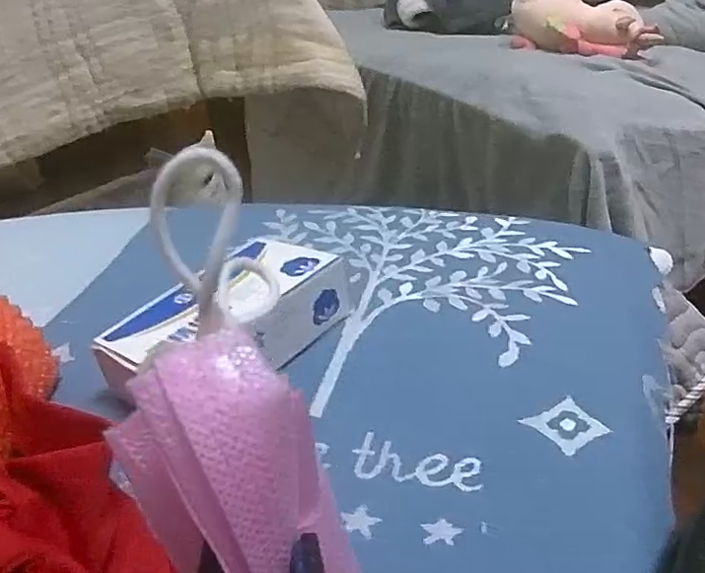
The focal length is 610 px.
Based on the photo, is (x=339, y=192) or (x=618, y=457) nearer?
(x=618, y=457)

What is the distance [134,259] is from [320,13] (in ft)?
1.20

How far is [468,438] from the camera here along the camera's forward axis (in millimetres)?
209

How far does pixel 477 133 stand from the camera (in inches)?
35.63

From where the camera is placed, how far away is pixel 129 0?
0.57m

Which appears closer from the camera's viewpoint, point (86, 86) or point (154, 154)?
point (86, 86)

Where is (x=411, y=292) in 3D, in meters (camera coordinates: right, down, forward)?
(0.029, 0.003, 0.300)

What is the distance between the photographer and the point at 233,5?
1.939 ft

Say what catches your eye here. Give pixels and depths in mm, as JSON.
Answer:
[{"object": "folded pink face mask", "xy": [233, 462], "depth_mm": 90}, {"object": "small white-and-blue box", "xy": [304, 315], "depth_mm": 257}, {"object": "blue table cover", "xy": [534, 515], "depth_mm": 177}]

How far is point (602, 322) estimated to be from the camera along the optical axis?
0.26 metres

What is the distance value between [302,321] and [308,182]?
459 millimetres

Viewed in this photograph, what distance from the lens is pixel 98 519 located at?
15.9 centimetres

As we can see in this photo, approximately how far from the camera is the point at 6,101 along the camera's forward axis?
553mm

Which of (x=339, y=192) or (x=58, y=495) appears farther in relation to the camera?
(x=339, y=192)

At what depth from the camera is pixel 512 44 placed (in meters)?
1.18

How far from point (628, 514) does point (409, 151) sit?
3.406 feet

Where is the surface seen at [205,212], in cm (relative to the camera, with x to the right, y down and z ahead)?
(-9.9, -5.3, 40.9)

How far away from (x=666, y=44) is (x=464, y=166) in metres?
0.80
